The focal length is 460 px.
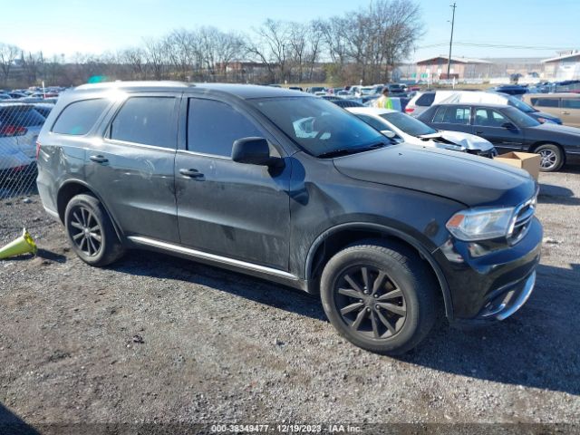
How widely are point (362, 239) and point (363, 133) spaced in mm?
1292

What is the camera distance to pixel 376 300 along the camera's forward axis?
3.16 metres

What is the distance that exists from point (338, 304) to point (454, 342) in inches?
36.0

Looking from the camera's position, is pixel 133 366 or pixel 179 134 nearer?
pixel 133 366

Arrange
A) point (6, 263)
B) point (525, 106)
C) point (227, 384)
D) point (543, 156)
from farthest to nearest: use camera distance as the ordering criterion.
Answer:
point (525, 106) → point (543, 156) → point (6, 263) → point (227, 384)

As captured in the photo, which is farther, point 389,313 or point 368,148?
point 368,148

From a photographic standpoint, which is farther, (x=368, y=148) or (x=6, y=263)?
(x=6, y=263)

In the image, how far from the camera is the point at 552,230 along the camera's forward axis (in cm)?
598

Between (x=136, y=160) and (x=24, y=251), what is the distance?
2.18 m

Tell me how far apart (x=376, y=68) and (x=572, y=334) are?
70.1m

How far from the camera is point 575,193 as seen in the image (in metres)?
8.08

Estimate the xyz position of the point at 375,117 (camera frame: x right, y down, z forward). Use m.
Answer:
(1.58, -1.85, 8.56)

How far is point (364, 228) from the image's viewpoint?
10.2ft

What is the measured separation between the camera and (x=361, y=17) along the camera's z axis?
71.1 m

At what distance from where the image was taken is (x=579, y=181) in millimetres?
8961

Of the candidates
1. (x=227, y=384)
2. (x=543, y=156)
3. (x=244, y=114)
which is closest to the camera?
(x=227, y=384)

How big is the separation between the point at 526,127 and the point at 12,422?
1038 centimetres

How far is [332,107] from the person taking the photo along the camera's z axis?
4441 millimetres

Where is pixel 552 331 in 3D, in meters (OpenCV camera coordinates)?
(1.99, 0.86, 3.51)

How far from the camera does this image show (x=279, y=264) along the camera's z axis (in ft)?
11.6

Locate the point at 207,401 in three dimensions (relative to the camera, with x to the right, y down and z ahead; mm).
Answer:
(-498, 1115, 2814)

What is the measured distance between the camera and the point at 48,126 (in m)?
5.06

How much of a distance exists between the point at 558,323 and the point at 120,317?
3.51 m
